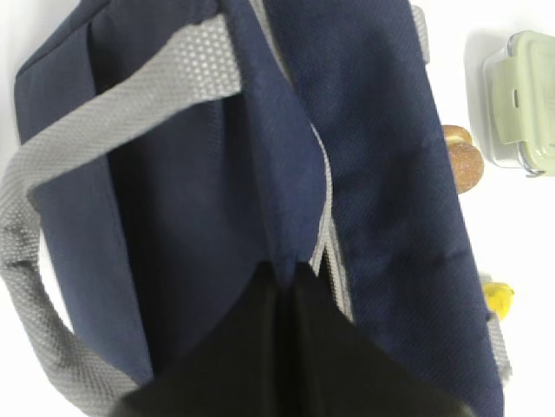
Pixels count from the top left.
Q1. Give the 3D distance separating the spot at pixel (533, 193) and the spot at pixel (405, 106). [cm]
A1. 40.2 cm

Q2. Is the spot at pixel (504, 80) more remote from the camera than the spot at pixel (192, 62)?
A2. yep

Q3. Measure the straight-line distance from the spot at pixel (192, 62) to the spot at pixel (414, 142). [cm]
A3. 6.8 cm

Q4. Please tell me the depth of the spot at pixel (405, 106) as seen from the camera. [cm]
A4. 12.4 cm

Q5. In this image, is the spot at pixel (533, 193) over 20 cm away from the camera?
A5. yep

